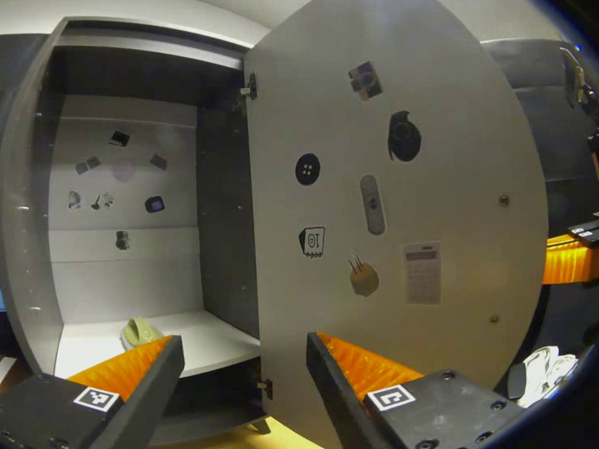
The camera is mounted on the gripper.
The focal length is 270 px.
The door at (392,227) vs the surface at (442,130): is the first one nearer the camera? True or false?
False
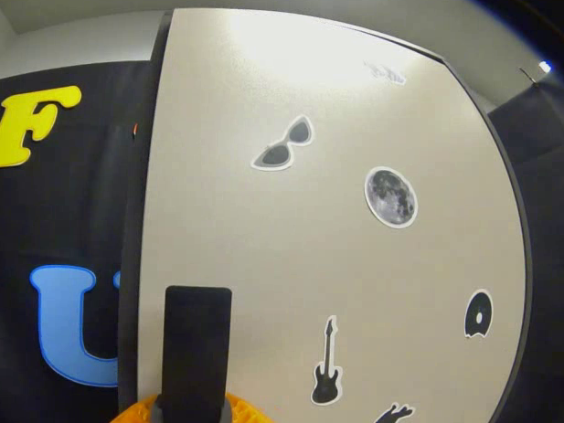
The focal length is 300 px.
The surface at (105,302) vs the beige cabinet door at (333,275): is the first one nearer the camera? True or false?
False
